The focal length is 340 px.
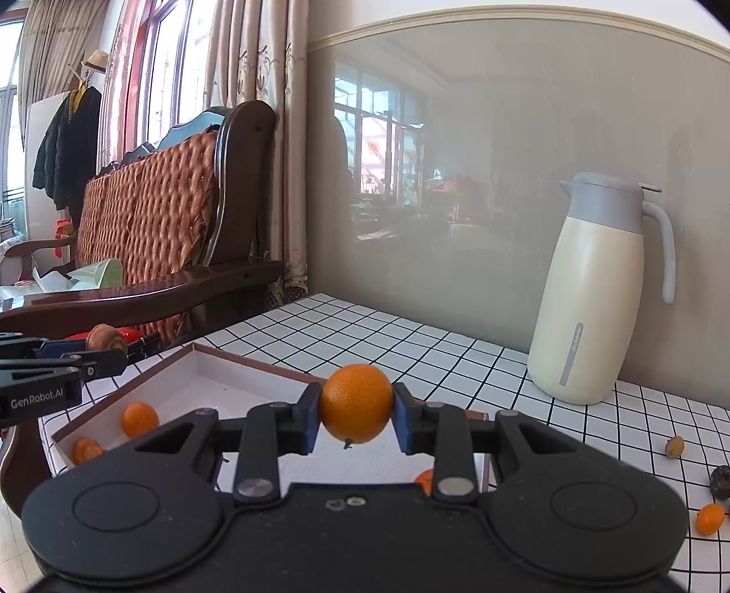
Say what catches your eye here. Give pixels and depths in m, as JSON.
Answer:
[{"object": "orange", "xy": [355, 404], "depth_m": 0.124}, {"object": "grey lid", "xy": [606, 180], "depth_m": 0.280}, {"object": "checkered table", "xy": [410, 337], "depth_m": 0.530}, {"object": "brown fruit", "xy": [106, 337], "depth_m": 0.195}]

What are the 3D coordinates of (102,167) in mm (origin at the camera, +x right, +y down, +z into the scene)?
(-1488, -838, 1459)

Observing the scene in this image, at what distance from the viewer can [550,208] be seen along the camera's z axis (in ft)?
1.44

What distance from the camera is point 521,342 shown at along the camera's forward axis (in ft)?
1.69

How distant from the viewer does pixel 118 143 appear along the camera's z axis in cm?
140.5

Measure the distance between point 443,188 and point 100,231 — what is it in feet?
4.48

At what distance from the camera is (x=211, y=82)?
2.265 ft

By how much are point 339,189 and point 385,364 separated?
0.39 m

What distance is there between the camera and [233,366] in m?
0.36

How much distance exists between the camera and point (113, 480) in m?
0.05

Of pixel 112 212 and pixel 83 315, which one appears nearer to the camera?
pixel 83 315

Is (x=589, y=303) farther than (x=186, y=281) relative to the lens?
No

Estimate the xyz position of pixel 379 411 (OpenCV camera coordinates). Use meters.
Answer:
(0.009, 0.038, 0.125)

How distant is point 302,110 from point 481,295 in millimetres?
513

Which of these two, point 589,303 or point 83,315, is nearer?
point 589,303

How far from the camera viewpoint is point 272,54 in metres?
0.58

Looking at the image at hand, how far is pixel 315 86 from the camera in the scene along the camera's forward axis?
0.62 metres

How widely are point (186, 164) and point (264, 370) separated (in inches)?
22.55
